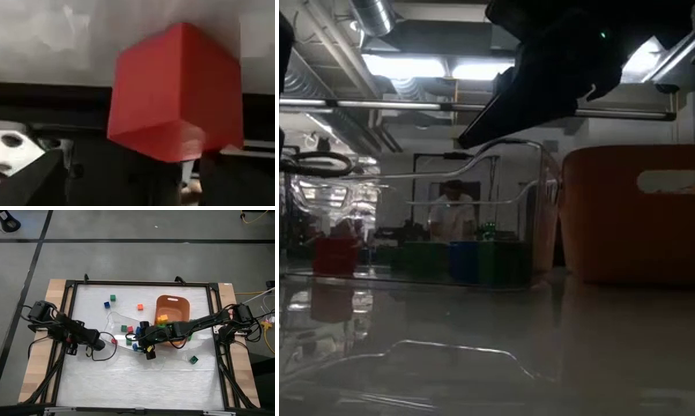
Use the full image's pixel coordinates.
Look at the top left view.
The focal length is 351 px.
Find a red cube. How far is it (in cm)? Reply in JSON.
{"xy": [178, 95], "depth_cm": 8.9}
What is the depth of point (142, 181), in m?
0.13
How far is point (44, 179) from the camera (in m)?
0.08
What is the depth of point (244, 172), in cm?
8.2
